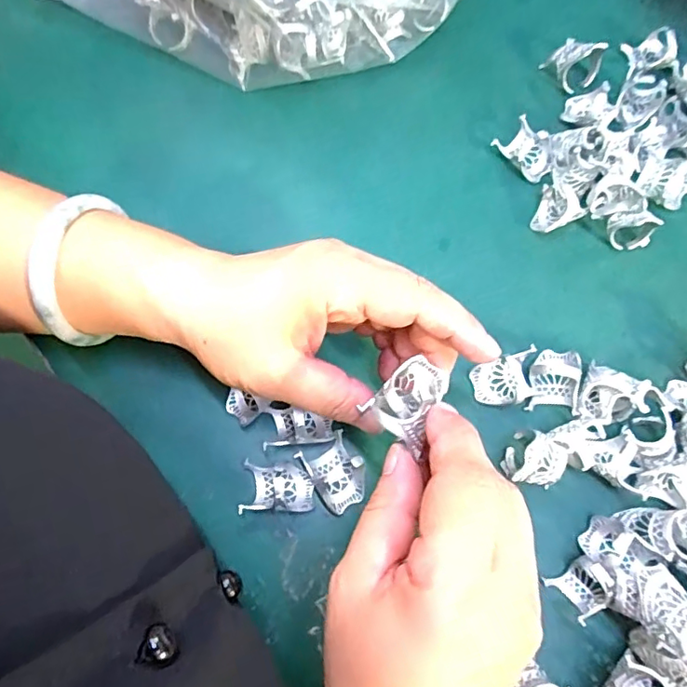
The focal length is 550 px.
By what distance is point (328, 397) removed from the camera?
0.229 meters

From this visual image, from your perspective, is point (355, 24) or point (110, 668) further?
point (355, 24)

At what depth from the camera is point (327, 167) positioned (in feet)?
1.049

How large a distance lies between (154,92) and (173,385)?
0.588 feet

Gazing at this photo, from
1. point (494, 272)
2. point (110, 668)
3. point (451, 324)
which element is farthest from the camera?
point (494, 272)

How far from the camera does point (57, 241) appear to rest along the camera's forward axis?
0.230 m

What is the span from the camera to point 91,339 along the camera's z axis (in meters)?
0.259

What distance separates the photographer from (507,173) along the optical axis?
1.061 feet

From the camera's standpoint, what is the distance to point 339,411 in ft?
0.770

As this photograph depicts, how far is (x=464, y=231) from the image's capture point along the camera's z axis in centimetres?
31.1

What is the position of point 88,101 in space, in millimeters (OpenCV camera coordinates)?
(-151, -143, 327)

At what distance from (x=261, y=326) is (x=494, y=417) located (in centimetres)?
13.5

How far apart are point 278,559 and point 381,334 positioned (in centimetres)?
11.6

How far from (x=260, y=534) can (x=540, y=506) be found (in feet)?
0.448

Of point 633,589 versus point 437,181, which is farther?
point 437,181

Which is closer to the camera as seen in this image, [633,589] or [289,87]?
[633,589]

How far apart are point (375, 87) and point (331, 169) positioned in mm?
61

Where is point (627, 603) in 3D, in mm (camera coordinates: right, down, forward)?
(123, 113, 239)

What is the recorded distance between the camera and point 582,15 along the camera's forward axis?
0.359 m

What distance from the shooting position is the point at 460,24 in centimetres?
34.5

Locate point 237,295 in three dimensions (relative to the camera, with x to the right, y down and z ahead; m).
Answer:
(-0.042, -0.019, 0.221)

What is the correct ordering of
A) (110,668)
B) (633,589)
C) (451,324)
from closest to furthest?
(110,668), (451,324), (633,589)

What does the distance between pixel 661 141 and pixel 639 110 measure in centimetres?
2.6
